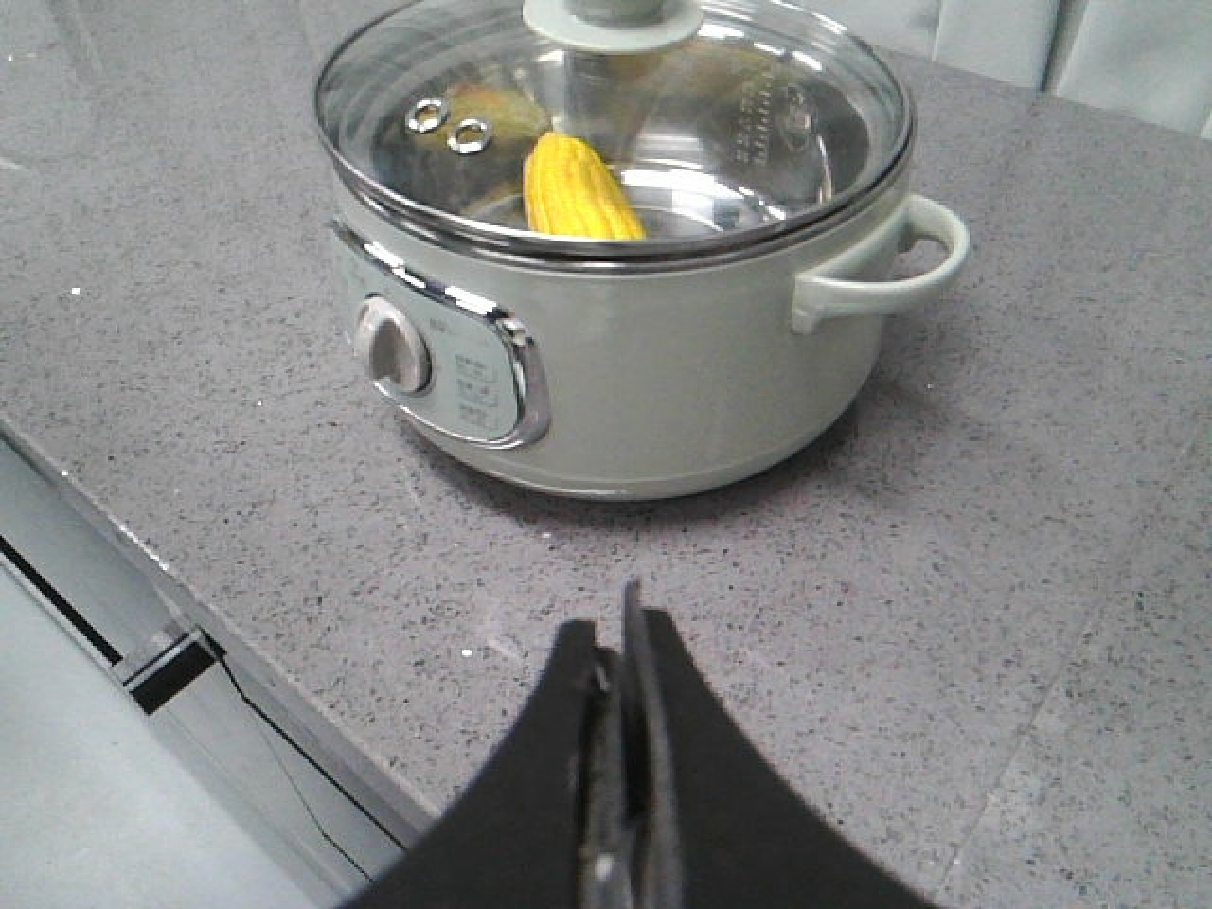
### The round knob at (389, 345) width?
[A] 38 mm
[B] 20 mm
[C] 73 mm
[A] 38 mm

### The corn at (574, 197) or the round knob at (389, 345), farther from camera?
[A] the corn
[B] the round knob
[A] the corn

